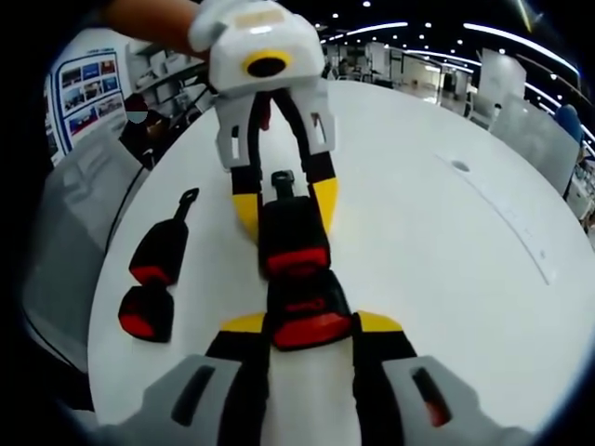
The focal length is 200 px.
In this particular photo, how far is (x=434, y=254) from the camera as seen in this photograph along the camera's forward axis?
15.2 cm

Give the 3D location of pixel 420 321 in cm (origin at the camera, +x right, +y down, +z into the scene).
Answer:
(8.5, 6.8, 11.5)

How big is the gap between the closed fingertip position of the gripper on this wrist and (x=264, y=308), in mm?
35

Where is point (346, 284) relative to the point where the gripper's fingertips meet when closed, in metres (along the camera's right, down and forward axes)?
(0.027, -0.019, 0.018)

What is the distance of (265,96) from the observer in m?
0.134

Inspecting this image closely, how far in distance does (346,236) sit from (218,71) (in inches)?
6.46

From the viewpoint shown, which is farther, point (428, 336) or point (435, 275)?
point (435, 275)

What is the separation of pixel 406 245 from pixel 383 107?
1.938 ft

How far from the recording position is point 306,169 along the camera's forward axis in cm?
15.2

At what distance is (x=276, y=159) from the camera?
11.27 inches

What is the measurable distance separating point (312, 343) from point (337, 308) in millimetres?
26

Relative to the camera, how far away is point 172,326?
0.121 meters

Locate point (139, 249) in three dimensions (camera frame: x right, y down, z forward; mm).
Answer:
(-159, 21, 139)

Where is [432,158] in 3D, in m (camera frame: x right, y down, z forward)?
(0.223, -0.122, 0.275)

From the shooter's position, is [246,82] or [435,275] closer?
[246,82]

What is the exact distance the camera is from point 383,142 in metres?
0.315

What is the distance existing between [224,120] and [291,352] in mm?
174

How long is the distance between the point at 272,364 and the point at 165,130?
201.0cm

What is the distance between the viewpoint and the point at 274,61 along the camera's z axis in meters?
0.079

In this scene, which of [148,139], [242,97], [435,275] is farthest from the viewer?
[148,139]

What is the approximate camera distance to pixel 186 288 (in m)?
0.146

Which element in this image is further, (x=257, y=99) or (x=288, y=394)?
(x=257, y=99)

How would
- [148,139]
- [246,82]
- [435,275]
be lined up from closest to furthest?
[246,82] → [435,275] → [148,139]

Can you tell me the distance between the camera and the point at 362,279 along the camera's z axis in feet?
0.475

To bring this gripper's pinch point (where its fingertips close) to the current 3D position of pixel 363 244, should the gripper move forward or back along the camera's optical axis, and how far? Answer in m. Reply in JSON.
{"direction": "forward", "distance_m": 0.042}

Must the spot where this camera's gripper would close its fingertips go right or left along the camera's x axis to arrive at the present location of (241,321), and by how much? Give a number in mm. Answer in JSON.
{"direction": "left", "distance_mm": 37}

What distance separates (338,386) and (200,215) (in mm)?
221
